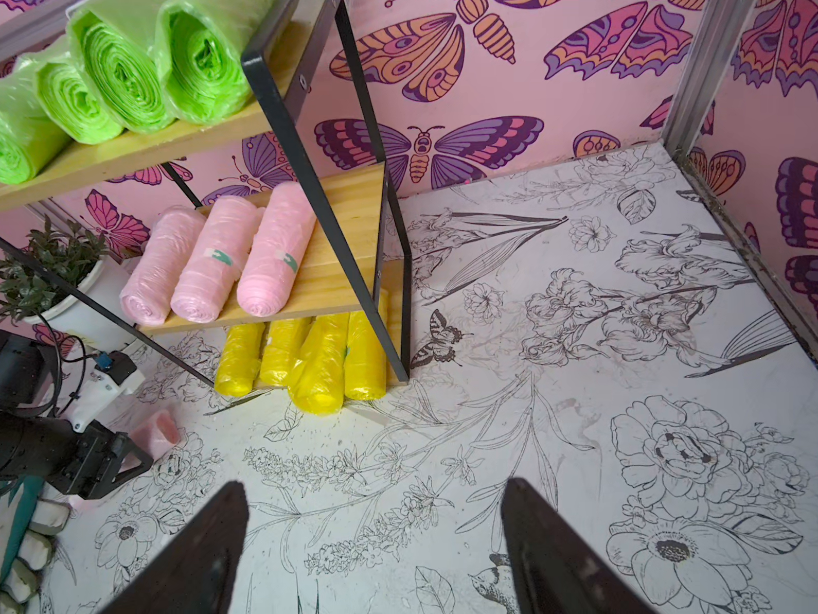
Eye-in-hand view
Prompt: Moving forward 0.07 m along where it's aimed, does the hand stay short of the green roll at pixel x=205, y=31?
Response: Yes.

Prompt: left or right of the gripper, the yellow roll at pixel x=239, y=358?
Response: Left.

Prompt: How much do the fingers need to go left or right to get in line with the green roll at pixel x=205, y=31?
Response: 0.087 m to the left.

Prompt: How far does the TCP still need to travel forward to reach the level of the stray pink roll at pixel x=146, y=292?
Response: ~0.263 m.

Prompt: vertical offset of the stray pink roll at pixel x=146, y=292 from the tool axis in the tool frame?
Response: 0.064 m down.

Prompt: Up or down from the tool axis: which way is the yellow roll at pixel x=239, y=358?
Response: Down.

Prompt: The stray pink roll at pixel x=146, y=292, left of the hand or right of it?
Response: Left.

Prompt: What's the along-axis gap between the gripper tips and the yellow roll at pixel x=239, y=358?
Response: ~0.340 m.

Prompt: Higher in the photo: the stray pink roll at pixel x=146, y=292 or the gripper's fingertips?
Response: The stray pink roll at pixel x=146, y=292.

